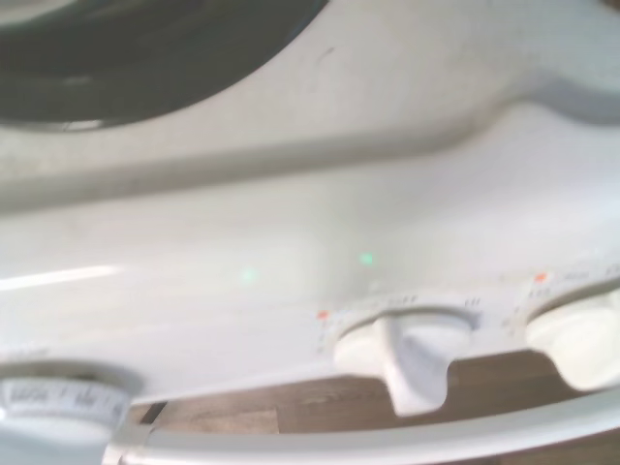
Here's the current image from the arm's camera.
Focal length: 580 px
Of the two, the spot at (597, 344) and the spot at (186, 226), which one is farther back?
The spot at (597, 344).
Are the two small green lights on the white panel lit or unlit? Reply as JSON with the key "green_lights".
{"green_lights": "lit"}
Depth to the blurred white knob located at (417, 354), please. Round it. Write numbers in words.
Twenty centimetres.
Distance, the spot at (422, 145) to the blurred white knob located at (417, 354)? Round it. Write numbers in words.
Seven centimetres.
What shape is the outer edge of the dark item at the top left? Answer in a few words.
Curved, like part of a circle
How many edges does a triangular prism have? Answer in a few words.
Nine edges
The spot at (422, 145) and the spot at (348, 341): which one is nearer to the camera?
The spot at (422, 145).
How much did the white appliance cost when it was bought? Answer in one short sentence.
I can't tell its price from the photo.
